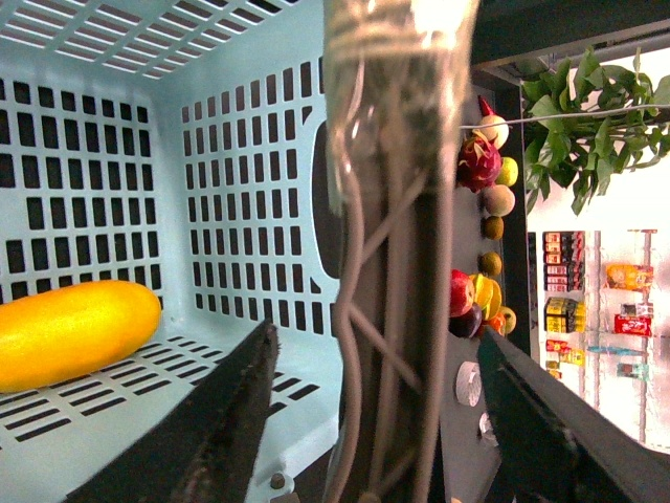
How far off is the spot at pixel (77, 279) from whoever took this picture?
Depth: 29.9 cm.
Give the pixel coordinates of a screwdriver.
I can't see the screwdriver here.
What is the depth value of the spot at pixel (288, 130)?
Somewhere near 29.7 cm.
